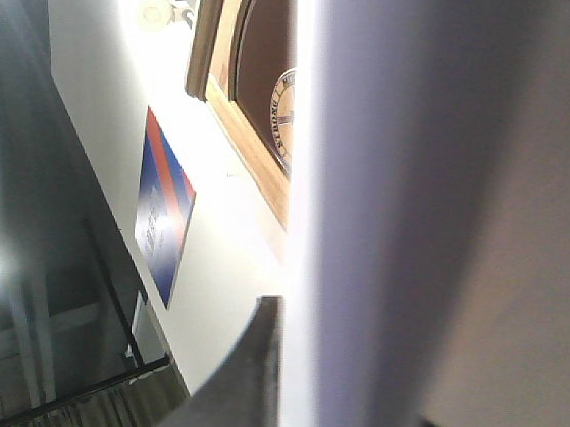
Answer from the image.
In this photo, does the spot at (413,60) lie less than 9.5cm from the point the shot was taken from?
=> yes
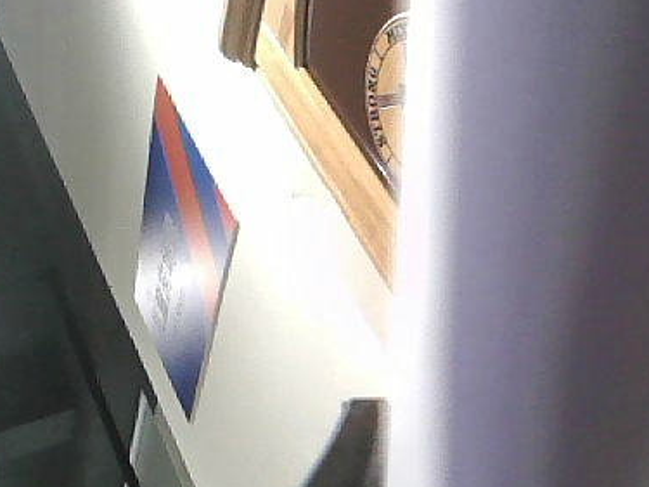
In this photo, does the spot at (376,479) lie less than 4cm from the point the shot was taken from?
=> no
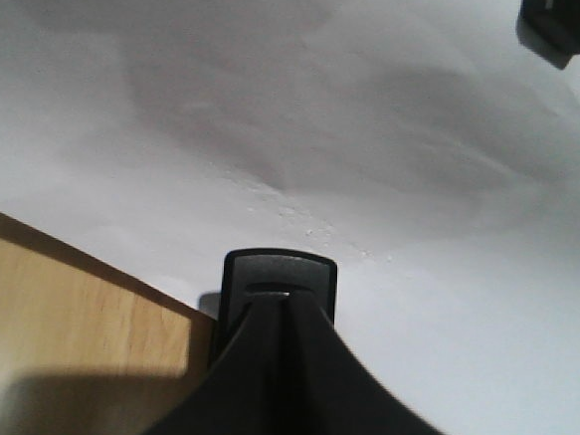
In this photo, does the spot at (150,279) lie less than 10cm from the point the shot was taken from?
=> no
